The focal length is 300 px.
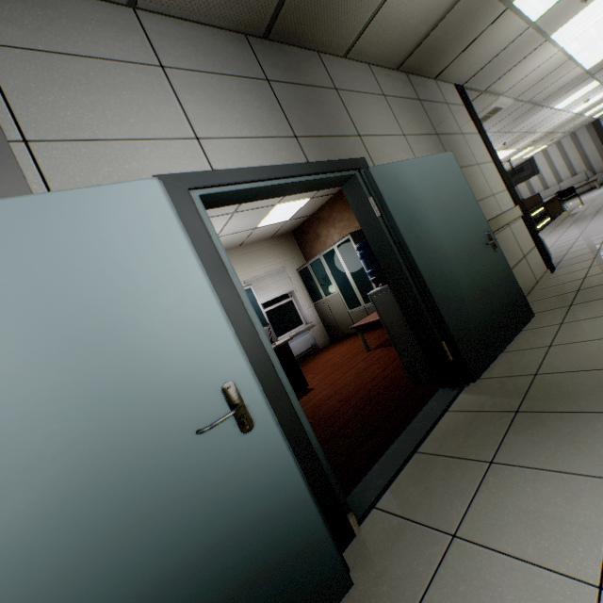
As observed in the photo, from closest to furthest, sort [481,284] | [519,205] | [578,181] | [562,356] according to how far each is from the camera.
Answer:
[562,356] → [481,284] → [519,205] → [578,181]

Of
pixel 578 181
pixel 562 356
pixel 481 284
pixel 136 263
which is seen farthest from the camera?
pixel 578 181

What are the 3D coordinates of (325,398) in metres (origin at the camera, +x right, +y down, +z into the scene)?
(0.32, 1.29, 4.04)

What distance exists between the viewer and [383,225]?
2613mm

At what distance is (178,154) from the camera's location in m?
1.72

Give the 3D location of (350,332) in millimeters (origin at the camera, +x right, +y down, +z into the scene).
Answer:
(1216, 768, 7559)

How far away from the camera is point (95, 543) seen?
97 centimetres

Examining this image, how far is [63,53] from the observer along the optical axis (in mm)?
1521

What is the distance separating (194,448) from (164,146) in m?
1.56

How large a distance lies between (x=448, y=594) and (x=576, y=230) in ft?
29.4

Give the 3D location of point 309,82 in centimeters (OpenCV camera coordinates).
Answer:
(7, -190, 261)

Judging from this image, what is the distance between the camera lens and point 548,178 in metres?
18.0

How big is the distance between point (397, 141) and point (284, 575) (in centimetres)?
357

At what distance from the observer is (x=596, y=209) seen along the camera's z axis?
882 cm

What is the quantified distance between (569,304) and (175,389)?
3936 millimetres

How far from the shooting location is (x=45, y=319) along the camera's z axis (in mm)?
1051

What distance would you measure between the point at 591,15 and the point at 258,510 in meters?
7.73

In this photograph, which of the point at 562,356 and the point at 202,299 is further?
the point at 562,356

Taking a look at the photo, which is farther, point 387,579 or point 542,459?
point 542,459

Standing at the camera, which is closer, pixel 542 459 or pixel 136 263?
pixel 136 263

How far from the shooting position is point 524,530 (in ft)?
4.09

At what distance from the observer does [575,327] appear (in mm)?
2688

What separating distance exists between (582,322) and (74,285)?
3.73m
